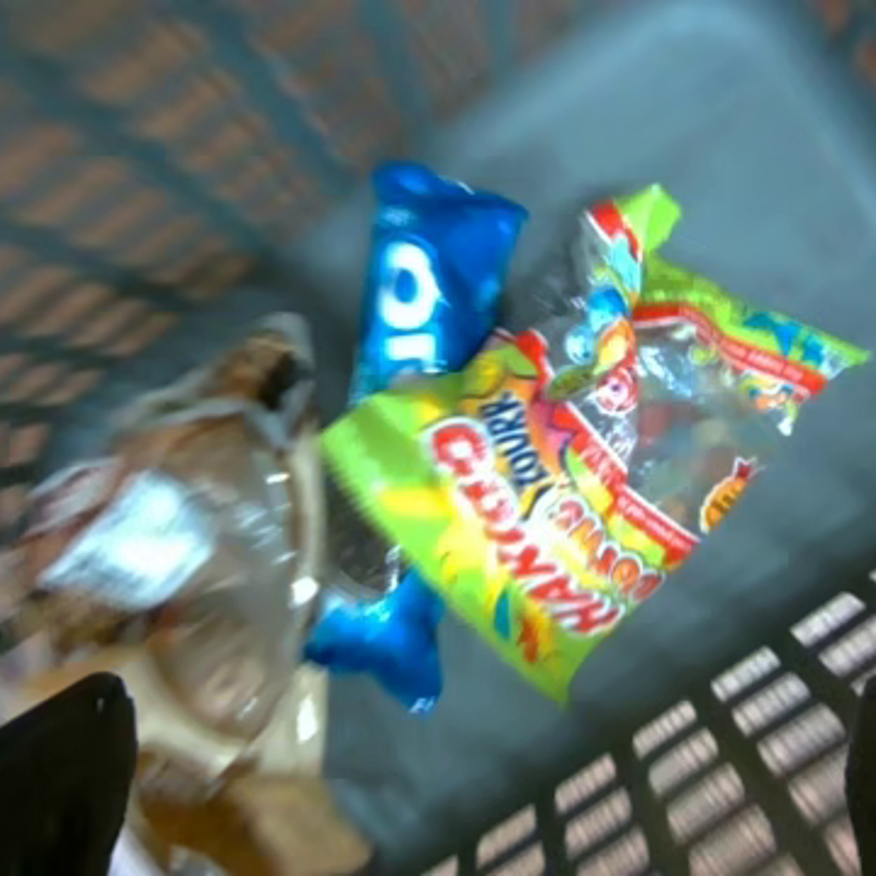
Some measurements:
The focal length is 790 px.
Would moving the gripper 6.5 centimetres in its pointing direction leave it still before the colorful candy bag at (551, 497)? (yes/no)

yes

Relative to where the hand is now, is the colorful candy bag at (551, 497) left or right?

right

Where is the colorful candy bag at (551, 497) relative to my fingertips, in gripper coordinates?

2.4 centimetres to the right, 6.3 centimetres down and 16.2 centimetres forward

